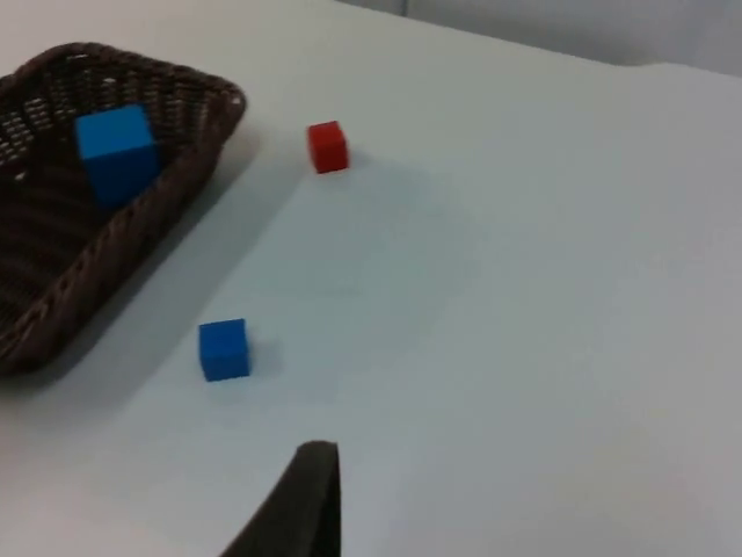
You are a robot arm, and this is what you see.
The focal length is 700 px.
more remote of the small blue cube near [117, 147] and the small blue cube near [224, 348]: the small blue cube near [117, 147]
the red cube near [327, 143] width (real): 30 mm
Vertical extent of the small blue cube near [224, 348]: 29 mm
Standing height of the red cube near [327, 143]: 30 mm
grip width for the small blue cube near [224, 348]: 30 mm
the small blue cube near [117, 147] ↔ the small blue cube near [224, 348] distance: 184 mm
